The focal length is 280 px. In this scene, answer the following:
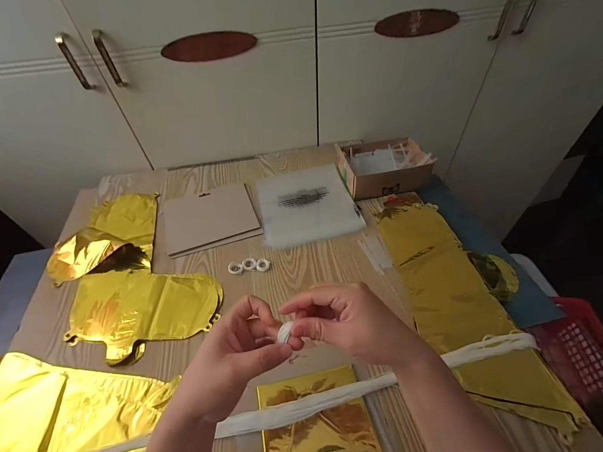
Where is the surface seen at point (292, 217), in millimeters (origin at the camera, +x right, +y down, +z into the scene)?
(-19, -19, 631)

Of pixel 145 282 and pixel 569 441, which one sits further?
pixel 145 282

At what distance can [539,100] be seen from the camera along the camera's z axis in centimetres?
79.0

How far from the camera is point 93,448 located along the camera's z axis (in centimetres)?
37.0

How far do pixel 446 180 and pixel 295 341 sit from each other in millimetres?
997

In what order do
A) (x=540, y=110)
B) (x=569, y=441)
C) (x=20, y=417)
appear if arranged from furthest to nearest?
(x=540, y=110)
(x=20, y=417)
(x=569, y=441)

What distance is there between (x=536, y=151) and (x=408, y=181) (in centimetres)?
53.5

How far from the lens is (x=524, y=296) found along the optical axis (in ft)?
1.711

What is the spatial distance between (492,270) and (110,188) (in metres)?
0.881

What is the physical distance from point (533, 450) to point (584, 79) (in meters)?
0.847

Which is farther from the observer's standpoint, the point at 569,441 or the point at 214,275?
the point at 214,275

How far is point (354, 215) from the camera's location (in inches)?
24.15

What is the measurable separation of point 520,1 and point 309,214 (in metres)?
0.711

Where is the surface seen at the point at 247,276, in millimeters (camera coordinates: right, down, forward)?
(-101, 94, 532)

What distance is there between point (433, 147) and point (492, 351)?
707mm

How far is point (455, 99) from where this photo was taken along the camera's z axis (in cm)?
85.1

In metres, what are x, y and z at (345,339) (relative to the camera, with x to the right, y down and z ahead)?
(0.037, 0.096, 0.239)

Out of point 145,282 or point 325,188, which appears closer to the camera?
point 145,282

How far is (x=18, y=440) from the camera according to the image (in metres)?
0.381

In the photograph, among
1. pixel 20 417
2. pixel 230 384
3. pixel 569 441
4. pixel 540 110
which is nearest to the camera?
pixel 230 384

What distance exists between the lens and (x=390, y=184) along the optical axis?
0.646 metres

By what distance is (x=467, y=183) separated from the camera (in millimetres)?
1037

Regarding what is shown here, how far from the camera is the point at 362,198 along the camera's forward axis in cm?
64.7
